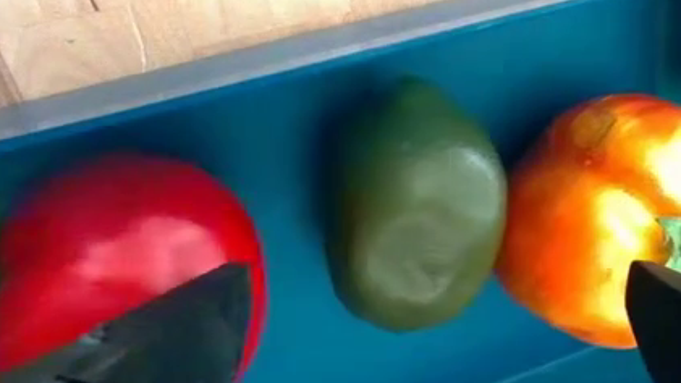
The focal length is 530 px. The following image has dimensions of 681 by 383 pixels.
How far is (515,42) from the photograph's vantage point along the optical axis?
166 mm

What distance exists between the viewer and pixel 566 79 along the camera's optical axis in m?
0.174

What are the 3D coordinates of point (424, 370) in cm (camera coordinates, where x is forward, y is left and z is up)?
(21.6, -3.6, -7.6)

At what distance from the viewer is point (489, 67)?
0.168 m

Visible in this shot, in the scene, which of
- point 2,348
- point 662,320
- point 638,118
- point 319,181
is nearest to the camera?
point 662,320

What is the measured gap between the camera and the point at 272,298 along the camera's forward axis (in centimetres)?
18.9

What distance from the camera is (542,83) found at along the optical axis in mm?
173

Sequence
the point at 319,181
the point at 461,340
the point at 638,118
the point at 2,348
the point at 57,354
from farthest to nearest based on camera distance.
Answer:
the point at 461,340
the point at 319,181
the point at 638,118
the point at 2,348
the point at 57,354

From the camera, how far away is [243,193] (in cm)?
17.2

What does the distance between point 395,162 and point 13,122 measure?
0.284 ft

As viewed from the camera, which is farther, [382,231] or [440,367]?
[440,367]

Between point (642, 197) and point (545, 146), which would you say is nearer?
point (642, 197)

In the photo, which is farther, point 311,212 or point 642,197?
point 311,212

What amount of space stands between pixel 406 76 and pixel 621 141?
66 mm

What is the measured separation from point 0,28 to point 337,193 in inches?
3.77

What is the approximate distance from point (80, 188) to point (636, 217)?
144 mm

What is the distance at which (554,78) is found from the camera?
6.81 inches

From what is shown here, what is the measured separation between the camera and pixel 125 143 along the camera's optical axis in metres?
0.159

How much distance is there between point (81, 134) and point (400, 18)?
3.75 inches

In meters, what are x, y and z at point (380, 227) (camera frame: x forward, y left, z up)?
(0.139, -0.011, -0.010)

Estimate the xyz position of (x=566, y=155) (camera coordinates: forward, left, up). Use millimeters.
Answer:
(150, -68, 11)

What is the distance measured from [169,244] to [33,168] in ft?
0.198

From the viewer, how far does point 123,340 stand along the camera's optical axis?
2.99 inches
